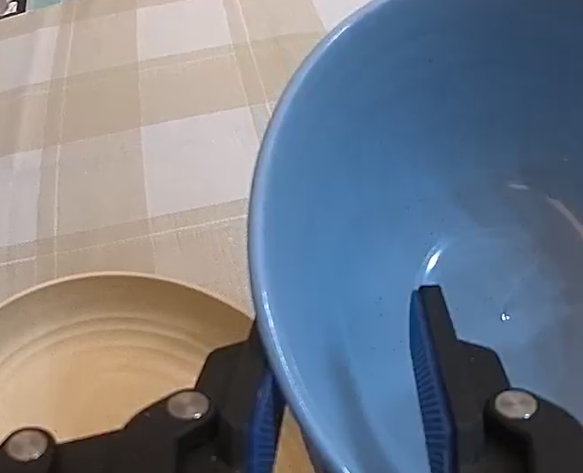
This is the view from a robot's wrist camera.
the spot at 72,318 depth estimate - 0.255 m.
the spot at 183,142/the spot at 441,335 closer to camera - The spot at 441,335.
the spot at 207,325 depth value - 0.253 m.
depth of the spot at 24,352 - 0.246 m.
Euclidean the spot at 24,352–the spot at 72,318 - 0.032 m.
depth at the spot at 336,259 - 0.144 m.
